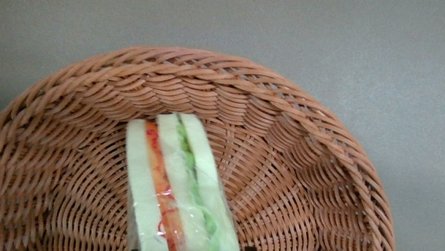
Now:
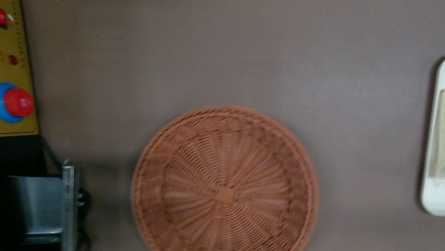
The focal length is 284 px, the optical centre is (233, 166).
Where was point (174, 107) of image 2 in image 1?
[104, 43]
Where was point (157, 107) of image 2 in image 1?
[64, 33]
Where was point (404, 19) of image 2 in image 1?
out of view
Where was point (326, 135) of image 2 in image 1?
[411, 173]
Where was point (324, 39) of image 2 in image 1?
out of view
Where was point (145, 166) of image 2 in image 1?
out of view
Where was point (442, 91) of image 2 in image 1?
out of view
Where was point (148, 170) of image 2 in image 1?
[4, 175]
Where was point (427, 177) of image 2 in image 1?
out of view
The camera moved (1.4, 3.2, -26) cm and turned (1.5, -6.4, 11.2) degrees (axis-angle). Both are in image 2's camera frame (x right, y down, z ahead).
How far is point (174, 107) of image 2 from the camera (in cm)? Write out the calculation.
In image 1: (104, 43)
Lens distortion: small
Without the rotation = (104, 43) rotated by (-1.5, 6.4, -11.2) degrees = (122, 80)
Shift in x = 122 - 174 = -52 px
Pixels from centre = 122 - 233 = -111 px
Depth = (focal length · move right - pixels from centre · move ahead) / shift = (284 · 1.4 - (-111) · (-26)) / (-52) = (397.6 - 2886) / (-52) = -2488.4 / (-52) = 47.9 cm
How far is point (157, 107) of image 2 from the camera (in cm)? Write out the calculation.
In image 1: (64, 33)
Lens distortion: small
Without the rotation = (64, 33) rotated by (-1.5, 6.4, -11.2) degrees = (86, 79)
Shift in x = 86 - 157 = -71 px
Pixels from centre = 86 - 233 = -147 px
Depth = (focal length · move right - pixels from centre · move ahead) / shift = (284 · 1.4 - (-147) · (-26)) / (-71) = (397.6 - 3822) / (-71) = -3424.4 / (-71) = 48.2 cm
